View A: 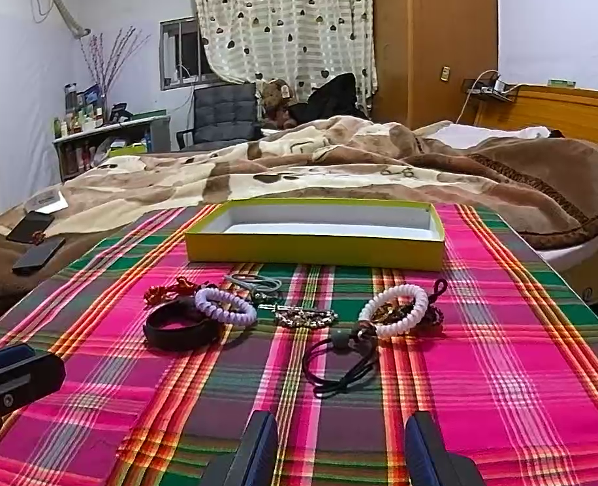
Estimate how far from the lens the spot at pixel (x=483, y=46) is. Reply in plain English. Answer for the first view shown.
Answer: The spot at pixel (x=483, y=46) has a depth from the camera of 1.99 m.
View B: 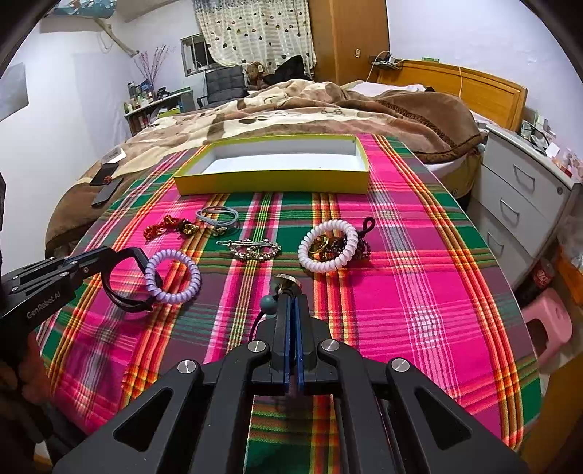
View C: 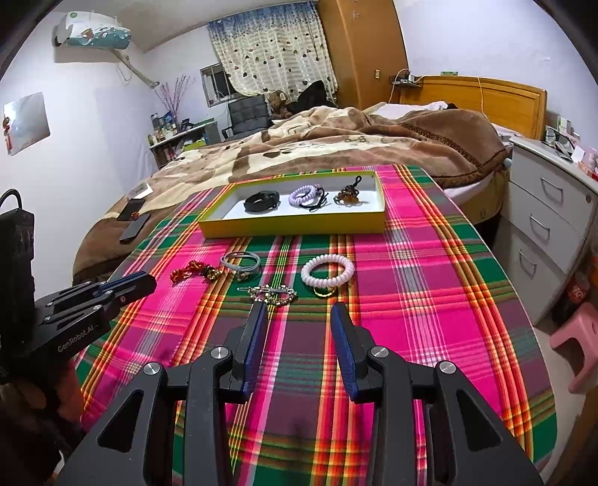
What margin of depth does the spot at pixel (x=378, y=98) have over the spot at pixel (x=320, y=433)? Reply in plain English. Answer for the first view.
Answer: The offset in depth of the spot at pixel (x=378, y=98) relative to the spot at pixel (x=320, y=433) is 2.45 m.
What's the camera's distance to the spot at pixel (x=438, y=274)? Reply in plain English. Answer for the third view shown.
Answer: In camera coordinates, the spot at pixel (x=438, y=274) has a depth of 0.21 m.
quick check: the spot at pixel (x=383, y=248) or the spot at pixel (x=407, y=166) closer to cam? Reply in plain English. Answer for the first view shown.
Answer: Checking the spot at pixel (x=383, y=248) against the spot at pixel (x=407, y=166), the one with less depth is the spot at pixel (x=383, y=248).
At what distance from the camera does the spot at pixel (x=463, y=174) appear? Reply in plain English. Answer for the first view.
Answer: The camera depth at the spot at pixel (x=463, y=174) is 1.15 m.
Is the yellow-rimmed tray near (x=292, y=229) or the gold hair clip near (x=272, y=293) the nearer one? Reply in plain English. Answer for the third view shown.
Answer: Weighing the yellow-rimmed tray near (x=292, y=229) against the gold hair clip near (x=272, y=293) for camera distance, the nearer is the gold hair clip.
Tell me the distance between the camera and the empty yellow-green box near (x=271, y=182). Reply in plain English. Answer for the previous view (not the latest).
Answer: The empty yellow-green box near (x=271, y=182) sits 0.28 m from the camera.
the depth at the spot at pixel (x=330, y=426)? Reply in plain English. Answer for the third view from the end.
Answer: The spot at pixel (x=330, y=426) is at a depth of 0.20 m.
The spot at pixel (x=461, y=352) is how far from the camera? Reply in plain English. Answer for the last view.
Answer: From the lens, the spot at pixel (x=461, y=352) is about 0.14 m away.
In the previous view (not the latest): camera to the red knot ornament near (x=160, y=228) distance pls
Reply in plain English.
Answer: The photo places the red knot ornament near (x=160, y=228) at a depth of 0.25 m.
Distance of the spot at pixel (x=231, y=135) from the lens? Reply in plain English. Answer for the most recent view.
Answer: From the lens, the spot at pixel (x=231, y=135) is about 2.35 m away.
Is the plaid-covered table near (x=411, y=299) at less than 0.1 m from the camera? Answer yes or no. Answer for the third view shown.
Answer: no
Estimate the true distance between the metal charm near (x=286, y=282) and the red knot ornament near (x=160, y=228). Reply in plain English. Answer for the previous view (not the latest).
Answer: The direct distance between the metal charm near (x=286, y=282) and the red knot ornament near (x=160, y=228) works out to 0.20 m.
